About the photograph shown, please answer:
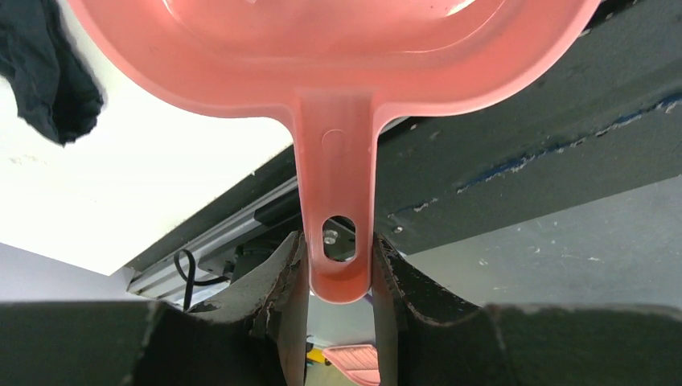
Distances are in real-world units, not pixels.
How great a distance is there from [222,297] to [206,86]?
2.48 inches

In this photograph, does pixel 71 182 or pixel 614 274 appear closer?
pixel 71 182

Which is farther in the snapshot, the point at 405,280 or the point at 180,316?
the point at 405,280

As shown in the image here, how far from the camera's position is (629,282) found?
1.096ft

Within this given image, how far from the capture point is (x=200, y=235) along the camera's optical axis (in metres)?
0.327

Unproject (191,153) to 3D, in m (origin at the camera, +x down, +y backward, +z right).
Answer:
(-0.028, -0.229, -0.101)

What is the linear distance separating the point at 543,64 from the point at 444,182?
14.0 cm

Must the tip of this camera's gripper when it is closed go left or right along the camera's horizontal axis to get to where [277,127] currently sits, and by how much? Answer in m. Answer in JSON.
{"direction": "left", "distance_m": 0.038}

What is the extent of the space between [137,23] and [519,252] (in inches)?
12.14

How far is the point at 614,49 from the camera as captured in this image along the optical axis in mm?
148

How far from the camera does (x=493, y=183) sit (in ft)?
0.738

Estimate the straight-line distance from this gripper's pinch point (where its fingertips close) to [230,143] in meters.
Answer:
0.111

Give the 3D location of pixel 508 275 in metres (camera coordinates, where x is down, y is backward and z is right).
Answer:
(0.077, -0.342, 0.161)

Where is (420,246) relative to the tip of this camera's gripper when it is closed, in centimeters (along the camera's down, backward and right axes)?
(2.5, -15.7, 6.7)

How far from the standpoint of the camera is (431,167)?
0.221m

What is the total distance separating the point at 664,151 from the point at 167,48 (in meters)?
0.244

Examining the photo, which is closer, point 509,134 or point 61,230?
point 509,134

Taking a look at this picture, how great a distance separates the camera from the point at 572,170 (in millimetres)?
209

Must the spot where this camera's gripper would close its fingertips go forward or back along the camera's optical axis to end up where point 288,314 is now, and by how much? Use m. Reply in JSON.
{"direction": "back", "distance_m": 0.069}

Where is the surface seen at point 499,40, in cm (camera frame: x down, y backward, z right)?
(-4.6, -10.2, 4.5)

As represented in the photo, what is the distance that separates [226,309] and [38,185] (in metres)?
0.311

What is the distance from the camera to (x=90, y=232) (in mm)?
345

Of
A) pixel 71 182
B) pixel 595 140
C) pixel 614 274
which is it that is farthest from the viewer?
pixel 614 274

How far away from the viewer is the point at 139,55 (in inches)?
3.76

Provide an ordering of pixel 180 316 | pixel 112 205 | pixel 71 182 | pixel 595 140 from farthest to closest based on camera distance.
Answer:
pixel 112 205, pixel 71 182, pixel 595 140, pixel 180 316

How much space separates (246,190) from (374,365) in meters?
0.541

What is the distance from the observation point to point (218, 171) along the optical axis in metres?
0.242
